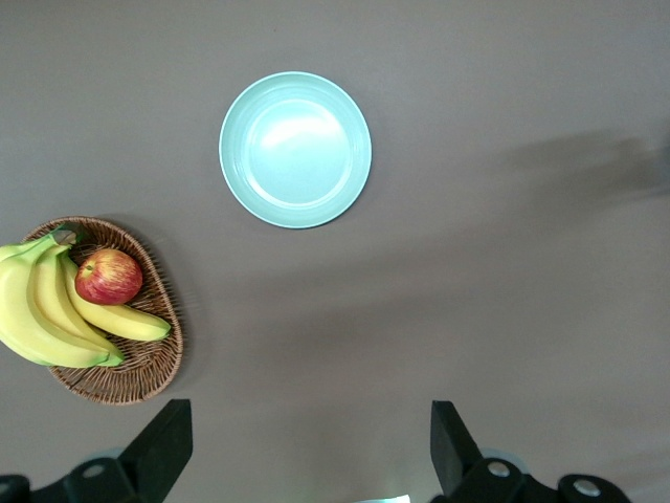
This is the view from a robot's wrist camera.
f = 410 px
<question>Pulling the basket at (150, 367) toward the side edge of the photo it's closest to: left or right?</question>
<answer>left</answer>
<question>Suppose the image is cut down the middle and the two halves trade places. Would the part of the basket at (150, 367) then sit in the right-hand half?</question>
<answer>yes</answer>
